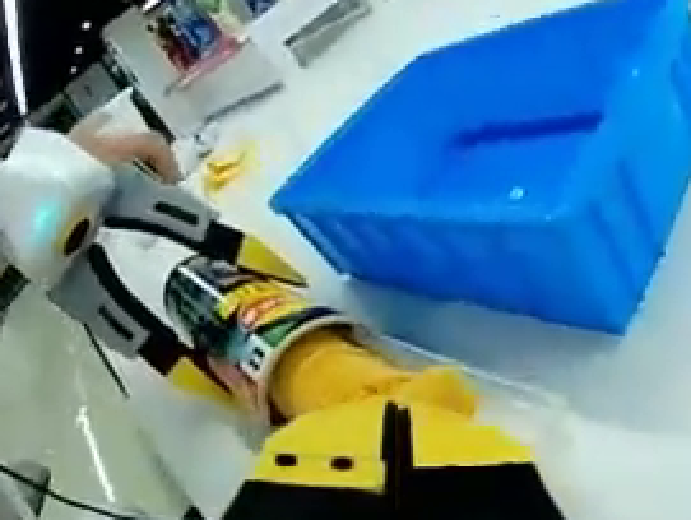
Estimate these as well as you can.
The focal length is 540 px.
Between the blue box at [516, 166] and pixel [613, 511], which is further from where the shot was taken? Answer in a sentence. The blue box at [516, 166] is deeper.
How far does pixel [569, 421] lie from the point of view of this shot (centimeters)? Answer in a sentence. That's 18.2cm.
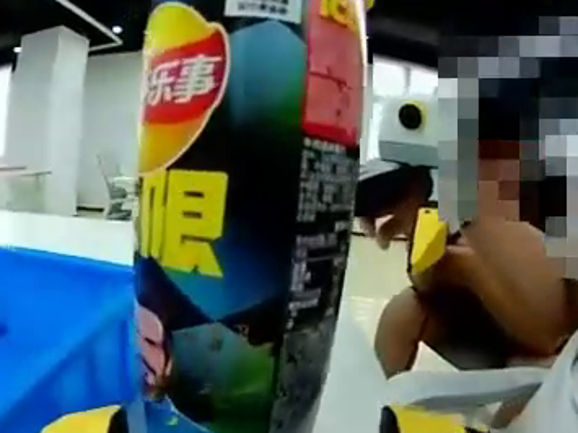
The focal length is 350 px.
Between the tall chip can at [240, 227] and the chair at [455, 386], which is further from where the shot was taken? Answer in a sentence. The chair is deeper.
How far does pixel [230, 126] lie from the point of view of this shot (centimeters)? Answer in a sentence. That's 6.6cm.
